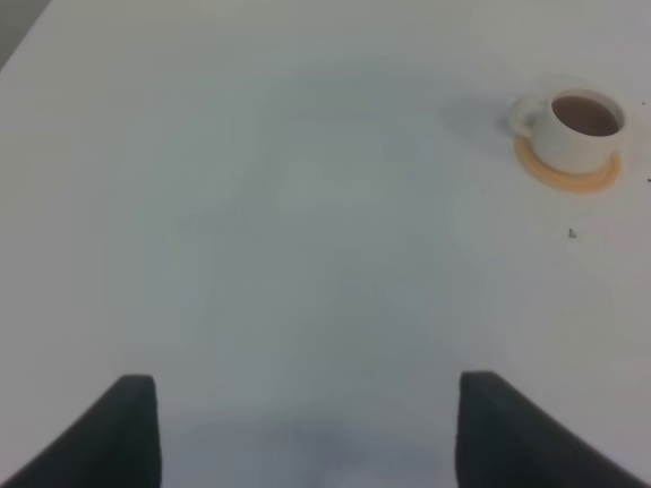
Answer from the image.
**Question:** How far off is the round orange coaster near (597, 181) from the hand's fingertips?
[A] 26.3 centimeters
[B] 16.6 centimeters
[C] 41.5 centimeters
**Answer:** C

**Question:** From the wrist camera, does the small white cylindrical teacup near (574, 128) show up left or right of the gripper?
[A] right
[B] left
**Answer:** A

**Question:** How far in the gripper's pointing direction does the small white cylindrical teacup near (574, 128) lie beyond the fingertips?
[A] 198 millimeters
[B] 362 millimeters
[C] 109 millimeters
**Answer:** B

